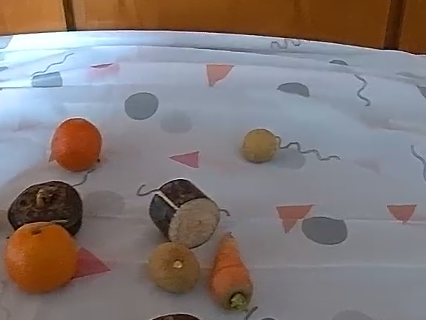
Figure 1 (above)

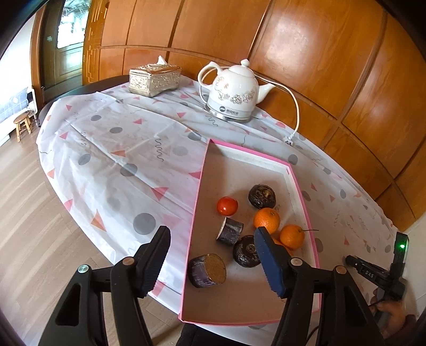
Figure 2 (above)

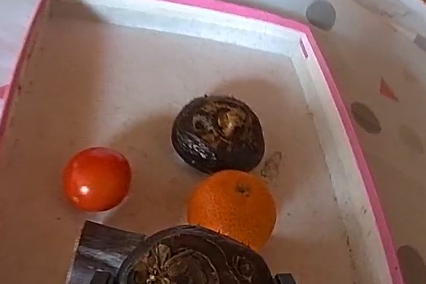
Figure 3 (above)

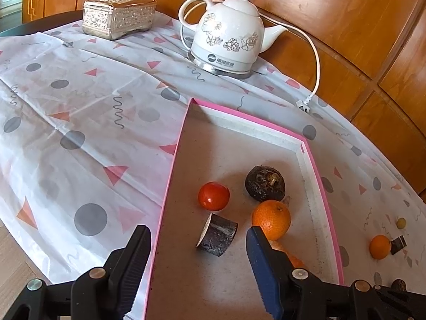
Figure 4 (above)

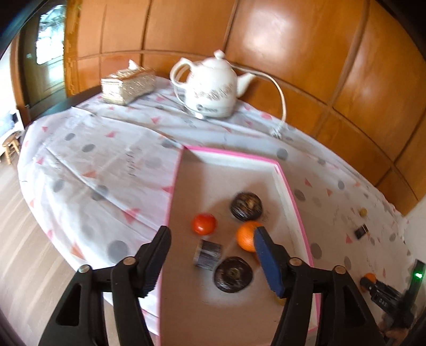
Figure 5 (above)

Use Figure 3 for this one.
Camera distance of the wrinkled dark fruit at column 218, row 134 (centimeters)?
~19.6 cm.
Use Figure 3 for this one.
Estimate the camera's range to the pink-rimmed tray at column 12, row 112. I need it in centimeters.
~17.3 cm.
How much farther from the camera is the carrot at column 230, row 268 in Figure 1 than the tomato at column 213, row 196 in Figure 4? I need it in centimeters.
3.2 cm.
